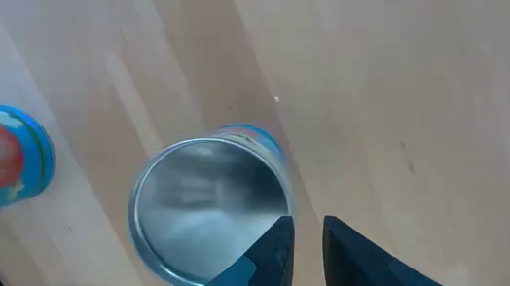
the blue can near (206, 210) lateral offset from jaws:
1.6 in to the left
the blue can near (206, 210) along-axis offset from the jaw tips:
1.0 in
